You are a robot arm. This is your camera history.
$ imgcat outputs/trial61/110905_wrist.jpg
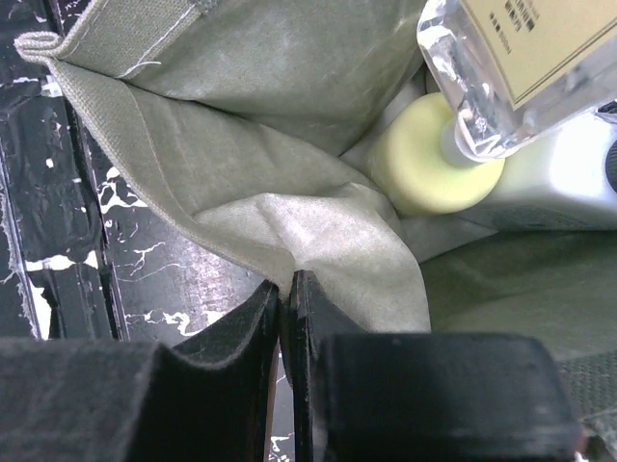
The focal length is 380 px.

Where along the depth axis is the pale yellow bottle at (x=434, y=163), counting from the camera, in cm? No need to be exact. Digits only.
22

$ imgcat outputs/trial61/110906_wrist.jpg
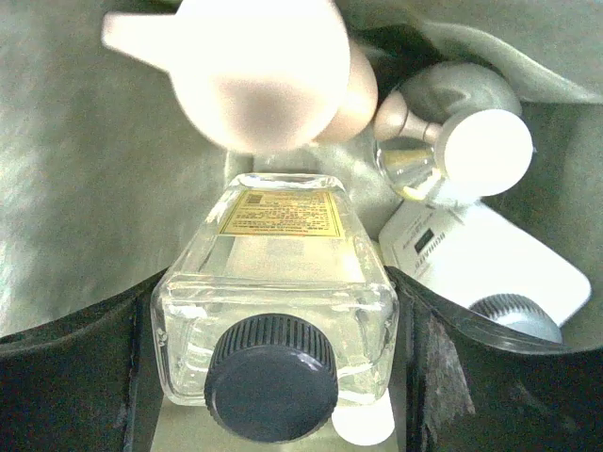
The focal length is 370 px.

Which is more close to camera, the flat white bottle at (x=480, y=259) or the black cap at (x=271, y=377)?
black cap

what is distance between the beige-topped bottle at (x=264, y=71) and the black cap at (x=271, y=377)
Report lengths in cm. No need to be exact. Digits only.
8

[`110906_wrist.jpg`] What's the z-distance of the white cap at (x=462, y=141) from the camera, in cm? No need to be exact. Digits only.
13

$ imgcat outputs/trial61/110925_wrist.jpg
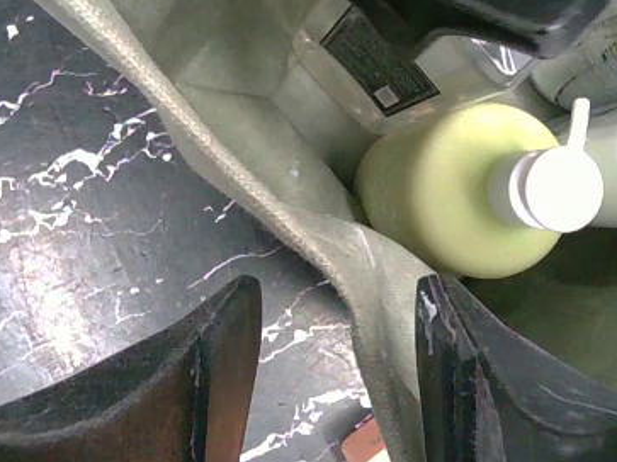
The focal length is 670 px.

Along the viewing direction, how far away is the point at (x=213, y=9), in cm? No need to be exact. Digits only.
27

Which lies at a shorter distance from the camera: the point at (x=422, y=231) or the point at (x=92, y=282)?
point at (x=422, y=231)

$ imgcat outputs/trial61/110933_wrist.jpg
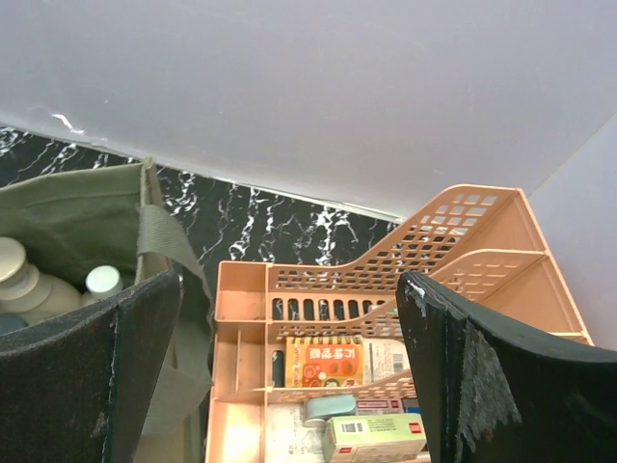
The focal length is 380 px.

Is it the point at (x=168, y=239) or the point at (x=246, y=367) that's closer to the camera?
point at (x=168, y=239)

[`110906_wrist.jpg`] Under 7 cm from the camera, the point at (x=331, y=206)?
No.

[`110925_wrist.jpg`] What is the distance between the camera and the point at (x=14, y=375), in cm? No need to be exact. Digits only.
36

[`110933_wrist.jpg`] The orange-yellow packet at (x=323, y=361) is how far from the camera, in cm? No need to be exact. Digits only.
50

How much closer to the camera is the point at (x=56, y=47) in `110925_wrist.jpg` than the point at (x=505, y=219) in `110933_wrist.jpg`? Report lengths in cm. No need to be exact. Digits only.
6

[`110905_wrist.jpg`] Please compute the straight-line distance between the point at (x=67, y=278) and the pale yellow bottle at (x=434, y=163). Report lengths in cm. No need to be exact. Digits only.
32

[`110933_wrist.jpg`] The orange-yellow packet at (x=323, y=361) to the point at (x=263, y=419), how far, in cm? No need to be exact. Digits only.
11

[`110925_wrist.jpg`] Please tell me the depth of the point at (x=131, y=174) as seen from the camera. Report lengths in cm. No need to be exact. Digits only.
36

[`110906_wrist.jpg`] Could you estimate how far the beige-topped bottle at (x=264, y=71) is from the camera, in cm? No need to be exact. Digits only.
9

